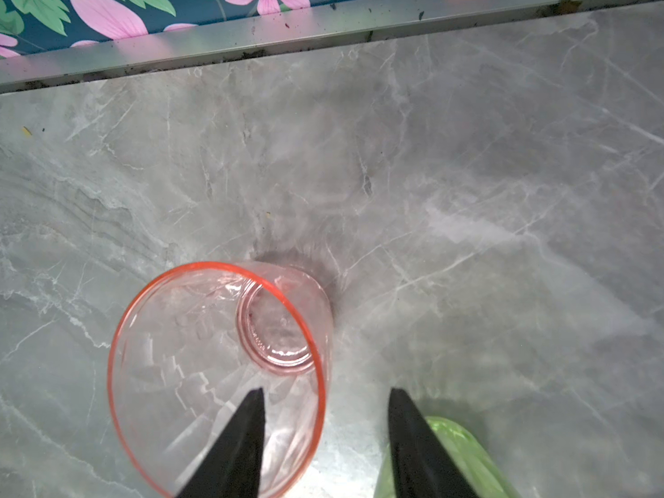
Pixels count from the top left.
The spot at [132, 483] lies at roughly 9 in from the camera.
The vector from the spot at [90, 242] to the spot at [2, 497] has a length of 8 in.
The distance between the camera and the spot at [2, 497] comes out to 9 in.
